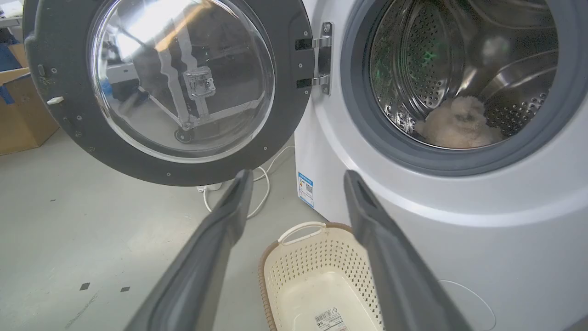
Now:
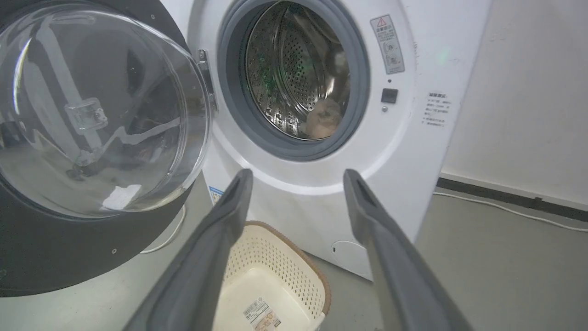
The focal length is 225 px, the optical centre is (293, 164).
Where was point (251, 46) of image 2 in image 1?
[388, 21]
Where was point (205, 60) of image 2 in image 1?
[329, 35]
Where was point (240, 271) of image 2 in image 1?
[316, 271]
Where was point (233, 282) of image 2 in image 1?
[308, 279]
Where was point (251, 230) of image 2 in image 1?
[337, 232]
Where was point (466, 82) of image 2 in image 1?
out of view
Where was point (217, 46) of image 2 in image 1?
[349, 18]
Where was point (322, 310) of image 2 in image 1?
out of view
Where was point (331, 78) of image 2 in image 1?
[472, 69]
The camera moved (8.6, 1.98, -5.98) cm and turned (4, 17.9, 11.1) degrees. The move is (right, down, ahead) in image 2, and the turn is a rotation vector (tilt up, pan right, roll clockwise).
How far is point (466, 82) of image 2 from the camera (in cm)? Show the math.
In image 1: out of view, so can't triangulate
Depth ≈ 28.0 cm
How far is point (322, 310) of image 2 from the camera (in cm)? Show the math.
In image 1: out of view, so can't triangulate
Depth ≈ 39.4 cm
